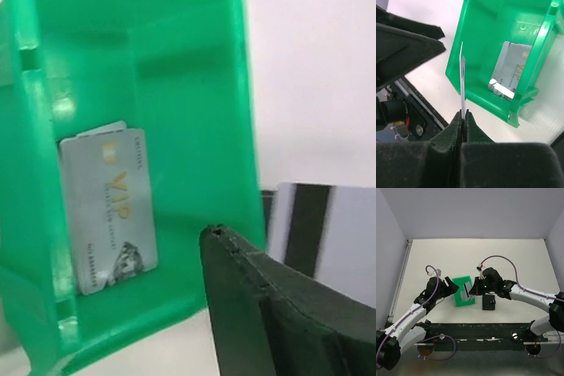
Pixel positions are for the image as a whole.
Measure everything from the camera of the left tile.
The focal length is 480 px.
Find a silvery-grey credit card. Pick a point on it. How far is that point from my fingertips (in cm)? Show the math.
Where the fingertips would meet: pixel (99, 234), depth ≈ 14.9 cm
Silvery-grey credit card: pixel (111, 207), depth ≈ 27.6 cm
Ahead = object depth - fingertip depth = 27.6 - 14.9 = 12.7 cm
Right of the fingertips ≈ 0.1 cm
Down from the fingertips ≈ 0.0 cm
Straight-line distance = √(ahead² + right² + down²) = √(12.7² + 0.1² + 0.0²) = 12.7 cm
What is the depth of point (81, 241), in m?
0.27
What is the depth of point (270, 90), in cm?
36.5
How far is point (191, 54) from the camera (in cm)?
24.3
